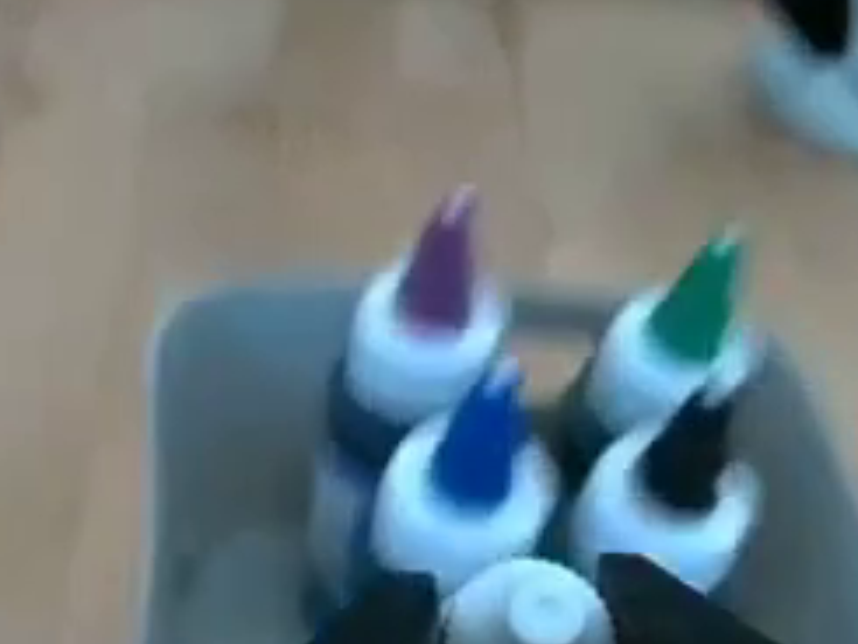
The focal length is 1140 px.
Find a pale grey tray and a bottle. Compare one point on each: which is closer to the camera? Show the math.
Pale grey tray: at (246, 348), depth ≈ 24.1 cm
Bottle: at (667, 498), depth ≈ 18.6 cm
Depths: 18.6 < 24.1
Closer to the camera: bottle
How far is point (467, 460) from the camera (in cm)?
18.0
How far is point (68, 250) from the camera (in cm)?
35.7
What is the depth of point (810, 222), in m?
0.43
